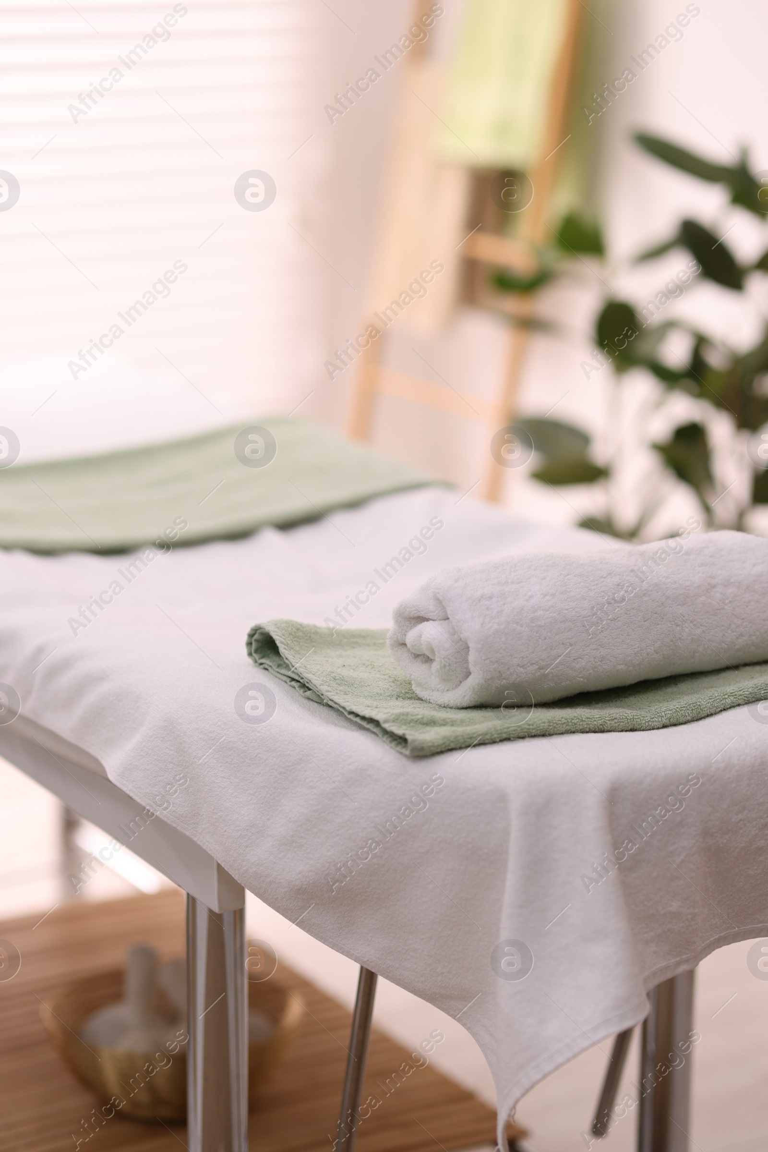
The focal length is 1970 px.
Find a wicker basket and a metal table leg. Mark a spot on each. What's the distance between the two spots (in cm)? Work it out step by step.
Wicker basket: at (144, 1069), depth ≈ 190.3 cm
Metal table leg: at (611, 1083), depth ≈ 190.5 cm
Gap across the image ≈ 45.3 cm
Depth gap = 190.5 - 190.3 = 0.2 cm
Straight-line distance = √(gap across the image² + depth gap²) = √(45.3² + 0.2²) = 45.3 cm
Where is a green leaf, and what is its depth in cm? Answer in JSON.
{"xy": [685, 159], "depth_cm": 242.9}
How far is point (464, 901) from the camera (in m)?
1.432
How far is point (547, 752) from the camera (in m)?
1.445
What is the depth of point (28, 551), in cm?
185.0
